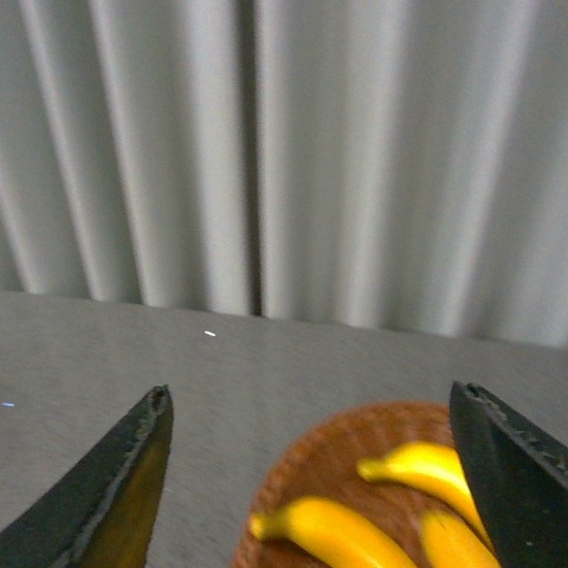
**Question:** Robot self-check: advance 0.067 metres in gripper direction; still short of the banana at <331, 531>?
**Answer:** Yep.

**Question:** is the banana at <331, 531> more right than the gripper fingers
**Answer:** Yep.

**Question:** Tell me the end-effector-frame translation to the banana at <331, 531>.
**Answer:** Right: 0.042 metres, then down: 0.234 metres, then forward: 0.119 metres.

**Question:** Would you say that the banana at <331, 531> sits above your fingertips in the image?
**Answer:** Nope.

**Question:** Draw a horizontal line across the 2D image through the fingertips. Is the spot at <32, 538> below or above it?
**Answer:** Below.

